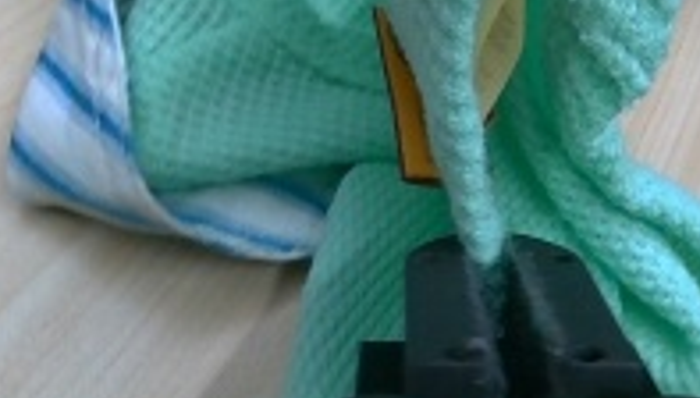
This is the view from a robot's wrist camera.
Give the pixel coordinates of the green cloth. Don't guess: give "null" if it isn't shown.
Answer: (x=467, y=55)
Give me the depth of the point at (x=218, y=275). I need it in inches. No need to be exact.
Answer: About 6 inches
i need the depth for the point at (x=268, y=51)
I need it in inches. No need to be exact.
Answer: About 6 inches
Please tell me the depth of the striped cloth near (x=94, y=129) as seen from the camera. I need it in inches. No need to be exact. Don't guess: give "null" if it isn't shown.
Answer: About 5 inches
